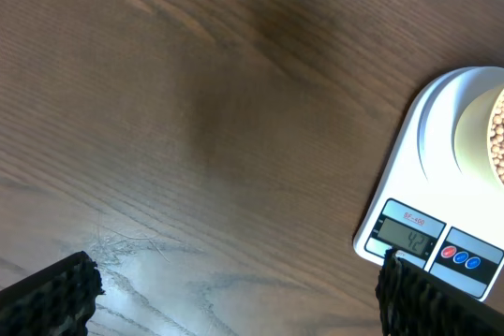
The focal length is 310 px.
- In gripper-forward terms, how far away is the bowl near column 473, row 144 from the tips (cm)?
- 15.3 cm
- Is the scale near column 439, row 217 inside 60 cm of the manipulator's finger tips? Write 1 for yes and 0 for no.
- 1
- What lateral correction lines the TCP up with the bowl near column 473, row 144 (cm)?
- right by 18.5 cm
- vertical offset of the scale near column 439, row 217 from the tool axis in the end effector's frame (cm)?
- down by 9.6 cm
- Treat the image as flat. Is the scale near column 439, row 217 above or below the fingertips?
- above
